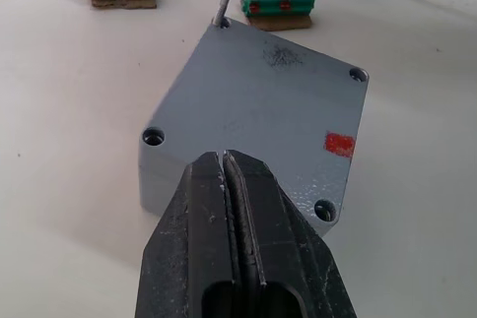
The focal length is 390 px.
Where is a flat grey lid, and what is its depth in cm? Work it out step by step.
Location: (273, 110)
Edge pixels: (155, 109), (353, 152)
Size in pixels = sqrt((353 - 155)^2 + (152 - 109)^2) = 203 px
Real size: about 7.4 cm
Distance = focal length * real size / size in pixels = 390 * 7.4 / 203 = 14.2 cm
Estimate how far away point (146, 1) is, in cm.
25.0
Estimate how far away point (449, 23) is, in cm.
27.5
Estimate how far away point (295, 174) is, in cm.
13.4
